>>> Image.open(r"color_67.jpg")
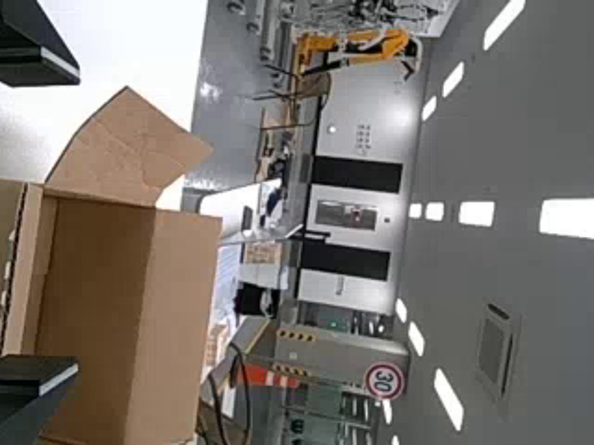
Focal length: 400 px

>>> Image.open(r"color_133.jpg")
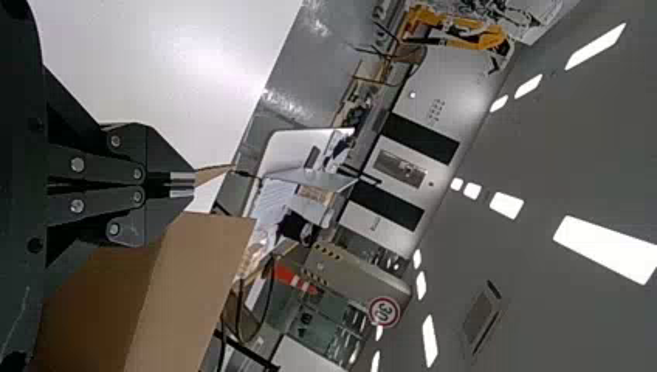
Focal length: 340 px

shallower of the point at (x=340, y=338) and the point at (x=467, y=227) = The point at (x=467, y=227).
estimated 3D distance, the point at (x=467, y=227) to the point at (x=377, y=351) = 4.30 metres.
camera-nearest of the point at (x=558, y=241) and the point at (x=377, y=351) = The point at (x=558, y=241).
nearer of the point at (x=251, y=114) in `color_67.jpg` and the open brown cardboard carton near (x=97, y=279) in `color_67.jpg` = The open brown cardboard carton near (x=97, y=279) in `color_67.jpg`.
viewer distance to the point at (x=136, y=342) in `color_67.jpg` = 0.33 metres.
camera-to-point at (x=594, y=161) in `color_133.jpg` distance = 3.29 metres.
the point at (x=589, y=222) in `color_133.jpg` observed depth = 2.80 metres.
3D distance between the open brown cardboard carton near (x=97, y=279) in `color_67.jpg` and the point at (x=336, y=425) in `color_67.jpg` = 12.76 metres.
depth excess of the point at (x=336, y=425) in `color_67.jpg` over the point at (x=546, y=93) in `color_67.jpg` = 7.78 metres.
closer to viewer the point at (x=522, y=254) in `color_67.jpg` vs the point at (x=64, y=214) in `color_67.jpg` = The point at (x=64, y=214) in `color_67.jpg`.
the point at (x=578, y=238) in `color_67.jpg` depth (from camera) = 3.01 metres.
